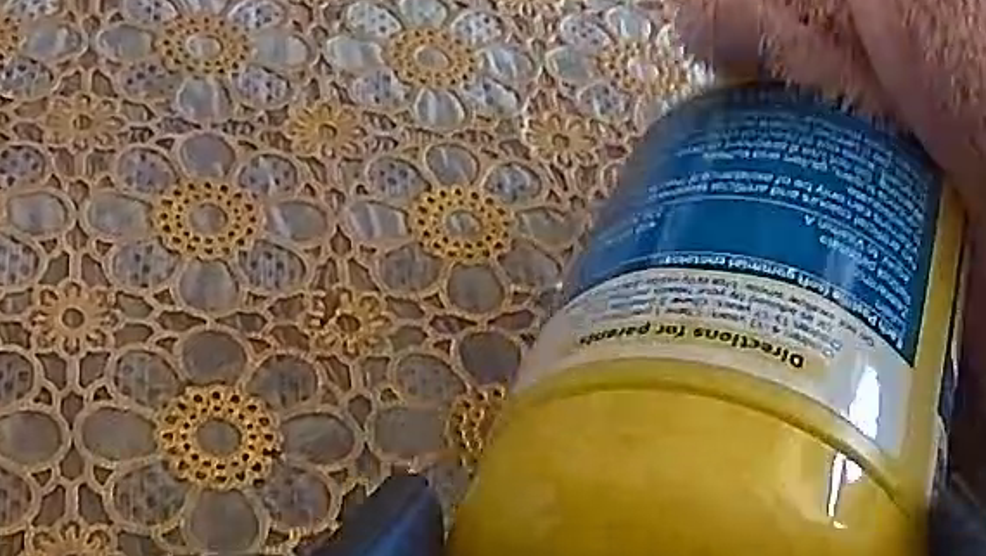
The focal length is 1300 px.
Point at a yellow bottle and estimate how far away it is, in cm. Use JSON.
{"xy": [687, 532], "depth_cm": 12.4}
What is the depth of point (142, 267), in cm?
21.4
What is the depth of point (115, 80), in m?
0.24
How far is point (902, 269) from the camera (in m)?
0.17
